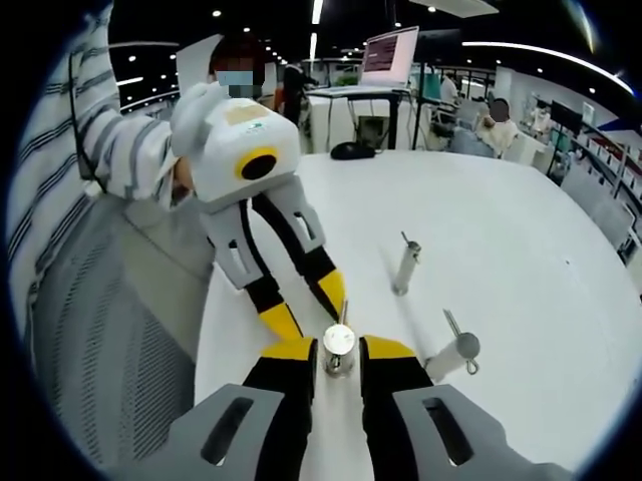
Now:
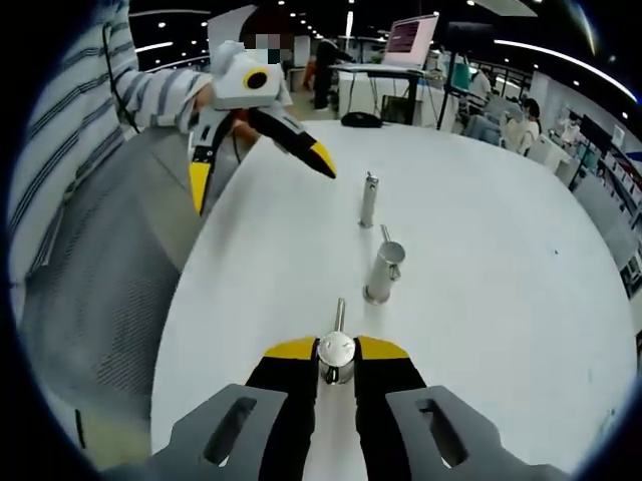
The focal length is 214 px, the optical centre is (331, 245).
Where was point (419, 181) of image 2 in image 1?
[433, 218]
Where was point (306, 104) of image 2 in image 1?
hidden
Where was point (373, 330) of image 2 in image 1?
hidden
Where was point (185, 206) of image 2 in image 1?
[175, 282]
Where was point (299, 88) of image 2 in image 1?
hidden
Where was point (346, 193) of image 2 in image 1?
[364, 247]
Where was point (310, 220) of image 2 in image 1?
hidden
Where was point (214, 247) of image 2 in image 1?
[224, 336]
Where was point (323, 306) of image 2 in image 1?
hidden
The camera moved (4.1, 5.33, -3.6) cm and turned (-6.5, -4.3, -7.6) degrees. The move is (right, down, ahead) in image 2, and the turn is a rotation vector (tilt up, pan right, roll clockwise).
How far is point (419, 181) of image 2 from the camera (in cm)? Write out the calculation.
In image 1: (433, 218)
Lens distortion: too large to triangulate
Estimated depth ≈ 32.5 cm
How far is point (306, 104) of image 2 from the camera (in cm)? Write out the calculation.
In image 1: hidden, so can't triangulate
Estimated depth ≈ 329.3 cm
